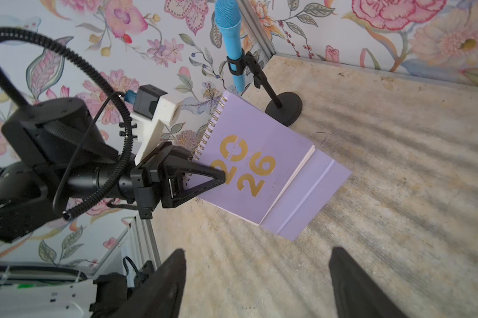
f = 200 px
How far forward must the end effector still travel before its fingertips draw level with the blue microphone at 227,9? approx. 34.6 cm
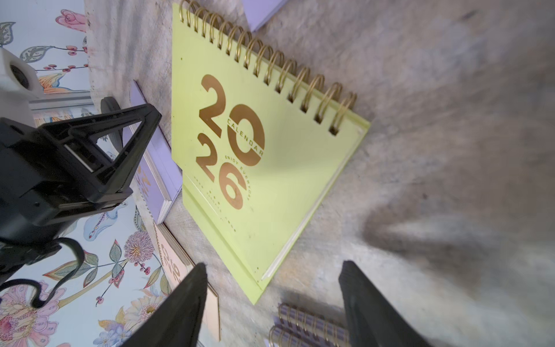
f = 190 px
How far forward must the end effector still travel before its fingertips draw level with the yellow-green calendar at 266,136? approx. 4.7 cm
